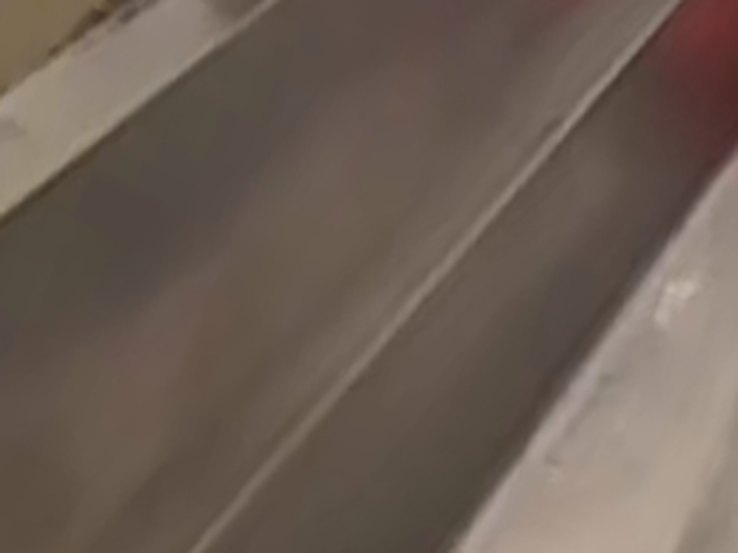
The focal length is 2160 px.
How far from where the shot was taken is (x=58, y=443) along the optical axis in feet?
3.448

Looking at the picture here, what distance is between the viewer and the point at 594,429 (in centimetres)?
154.2

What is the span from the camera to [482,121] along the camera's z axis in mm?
1620

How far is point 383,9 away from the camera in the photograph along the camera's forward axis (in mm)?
1549

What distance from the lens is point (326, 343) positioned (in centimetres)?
133.7

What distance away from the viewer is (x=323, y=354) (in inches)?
52.30
